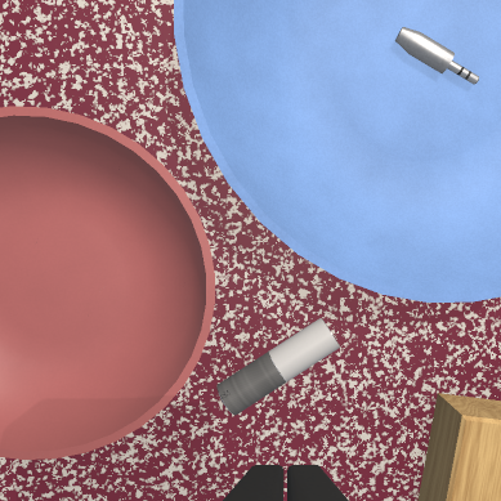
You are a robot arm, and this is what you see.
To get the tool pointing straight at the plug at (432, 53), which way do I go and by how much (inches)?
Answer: 2.2 right, 4.6 up
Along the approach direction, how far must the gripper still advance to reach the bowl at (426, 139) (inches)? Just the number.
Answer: 4.2
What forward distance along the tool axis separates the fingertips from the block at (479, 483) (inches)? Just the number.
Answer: 3.1
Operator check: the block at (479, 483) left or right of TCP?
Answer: right
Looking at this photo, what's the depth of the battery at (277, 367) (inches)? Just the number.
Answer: 7.6
